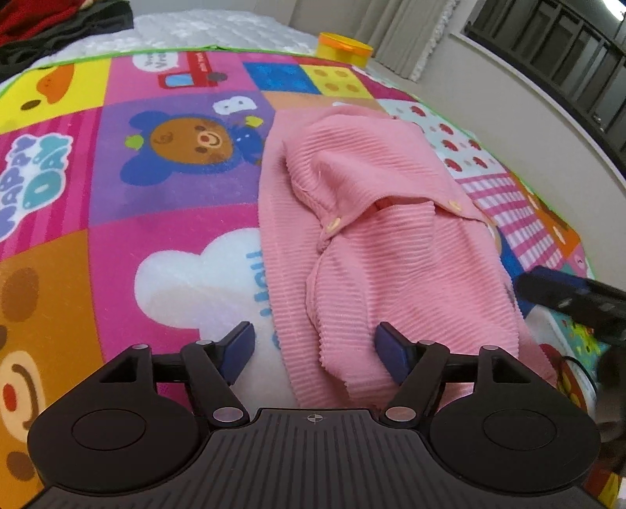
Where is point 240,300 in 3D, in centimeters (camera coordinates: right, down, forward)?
(-4.1, 2.3, 16.2)

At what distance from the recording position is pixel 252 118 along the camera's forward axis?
0.908 feet

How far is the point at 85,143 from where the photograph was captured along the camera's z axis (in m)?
0.191

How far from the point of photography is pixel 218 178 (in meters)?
0.211

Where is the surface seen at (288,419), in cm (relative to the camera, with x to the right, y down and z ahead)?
(-0.6, 3.7, 6.0)

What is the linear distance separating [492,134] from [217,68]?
129.3cm

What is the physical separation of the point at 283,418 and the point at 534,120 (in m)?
1.480

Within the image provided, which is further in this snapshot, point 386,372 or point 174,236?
point 174,236

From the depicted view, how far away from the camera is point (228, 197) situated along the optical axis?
0.665ft

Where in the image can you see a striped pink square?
(34, 171)

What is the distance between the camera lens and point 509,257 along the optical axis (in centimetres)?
28.1

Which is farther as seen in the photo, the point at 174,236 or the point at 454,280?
the point at 174,236

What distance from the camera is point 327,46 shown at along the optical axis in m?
0.482

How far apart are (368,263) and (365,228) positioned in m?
0.022

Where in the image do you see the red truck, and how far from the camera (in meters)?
(192, 73), 0.304 meters

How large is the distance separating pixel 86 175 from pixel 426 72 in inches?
60.76

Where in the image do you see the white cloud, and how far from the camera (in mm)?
[203,282], 160 mm

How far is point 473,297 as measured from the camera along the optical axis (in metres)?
0.132

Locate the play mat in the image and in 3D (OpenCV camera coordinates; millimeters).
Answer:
[176, 203], at (-94, -39, 184)

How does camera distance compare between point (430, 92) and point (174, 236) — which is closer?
point (174, 236)

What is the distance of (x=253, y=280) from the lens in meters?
0.172
